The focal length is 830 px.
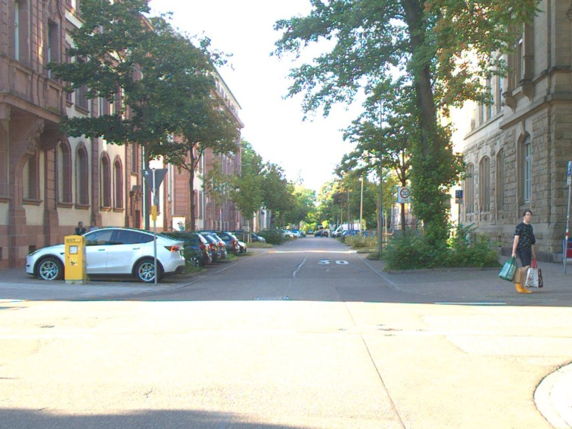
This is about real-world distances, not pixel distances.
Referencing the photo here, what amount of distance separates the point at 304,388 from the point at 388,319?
6.36 meters

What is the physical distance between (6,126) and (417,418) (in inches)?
1063

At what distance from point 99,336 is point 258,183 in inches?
2441

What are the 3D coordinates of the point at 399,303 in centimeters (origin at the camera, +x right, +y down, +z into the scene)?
(237, 176, 1724)

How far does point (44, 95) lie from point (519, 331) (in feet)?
80.1

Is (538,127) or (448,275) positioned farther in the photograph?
(538,127)

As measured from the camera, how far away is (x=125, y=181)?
49.0m

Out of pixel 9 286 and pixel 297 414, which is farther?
pixel 9 286

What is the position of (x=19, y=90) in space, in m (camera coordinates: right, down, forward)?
(-9.11, -4.06, 29.82)

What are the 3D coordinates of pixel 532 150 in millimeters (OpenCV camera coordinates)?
(10120, -2517, 33571)

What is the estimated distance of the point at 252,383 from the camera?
27.3 feet

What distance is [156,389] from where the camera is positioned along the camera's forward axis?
8.14 meters

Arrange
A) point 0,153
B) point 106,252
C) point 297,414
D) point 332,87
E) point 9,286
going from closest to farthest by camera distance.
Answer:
1. point 297,414
2. point 9,286
3. point 106,252
4. point 0,153
5. point 332,87

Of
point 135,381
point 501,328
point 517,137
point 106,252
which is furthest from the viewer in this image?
point 517,137

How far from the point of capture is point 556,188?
3083cm

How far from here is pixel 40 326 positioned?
14009 millimetres

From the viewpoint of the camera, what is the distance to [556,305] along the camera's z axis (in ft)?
54.6

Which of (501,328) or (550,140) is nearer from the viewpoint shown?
(501,328)

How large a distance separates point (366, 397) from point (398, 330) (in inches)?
205

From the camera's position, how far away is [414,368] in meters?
9.12

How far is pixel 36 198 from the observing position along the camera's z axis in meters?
34.2

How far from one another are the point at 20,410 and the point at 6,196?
24571 millimetres

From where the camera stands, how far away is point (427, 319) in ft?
46.0
